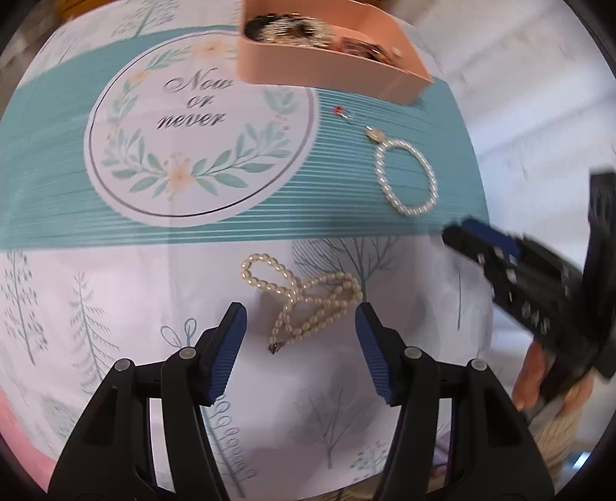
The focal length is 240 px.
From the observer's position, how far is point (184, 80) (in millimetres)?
147

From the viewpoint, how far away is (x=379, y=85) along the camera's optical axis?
0.18 m

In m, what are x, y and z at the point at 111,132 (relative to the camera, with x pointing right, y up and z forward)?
(-0.151, 0.087, 0.127)

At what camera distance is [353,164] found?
0.18 m

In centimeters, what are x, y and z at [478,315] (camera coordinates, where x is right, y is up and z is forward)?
(21.0, -8.6, 21.5)

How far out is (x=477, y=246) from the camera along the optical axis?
0.13 m

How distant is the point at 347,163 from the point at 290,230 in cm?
7.3

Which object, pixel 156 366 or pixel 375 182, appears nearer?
pixel 156 366

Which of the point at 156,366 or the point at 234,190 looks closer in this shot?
the point at 156,366

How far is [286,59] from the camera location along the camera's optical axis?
0.14 meters

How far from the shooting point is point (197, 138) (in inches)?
5.82

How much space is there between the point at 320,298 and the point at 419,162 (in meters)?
0.16

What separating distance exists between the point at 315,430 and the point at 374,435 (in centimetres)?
6.9

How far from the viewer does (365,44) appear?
0.18m

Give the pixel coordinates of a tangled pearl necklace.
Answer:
(308, 301)

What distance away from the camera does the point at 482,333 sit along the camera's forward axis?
0.22 meters

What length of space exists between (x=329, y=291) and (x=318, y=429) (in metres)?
0.12

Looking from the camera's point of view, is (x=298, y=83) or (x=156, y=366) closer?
(x=156, y=366)
